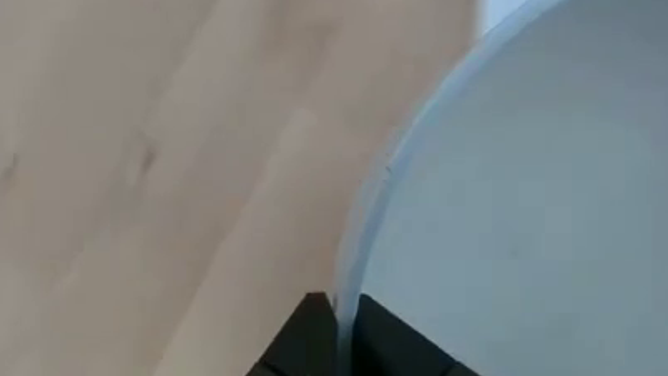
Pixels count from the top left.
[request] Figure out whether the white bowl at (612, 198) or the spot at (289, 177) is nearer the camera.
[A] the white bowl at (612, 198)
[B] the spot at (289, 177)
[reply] A
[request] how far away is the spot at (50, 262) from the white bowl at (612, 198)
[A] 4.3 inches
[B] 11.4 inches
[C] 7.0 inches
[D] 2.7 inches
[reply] C
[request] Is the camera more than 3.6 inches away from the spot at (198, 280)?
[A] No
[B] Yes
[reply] B
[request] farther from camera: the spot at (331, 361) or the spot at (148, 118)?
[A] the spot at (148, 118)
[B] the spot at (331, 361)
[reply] A
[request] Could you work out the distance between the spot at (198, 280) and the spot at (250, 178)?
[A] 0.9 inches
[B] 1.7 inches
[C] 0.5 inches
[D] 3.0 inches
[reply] B
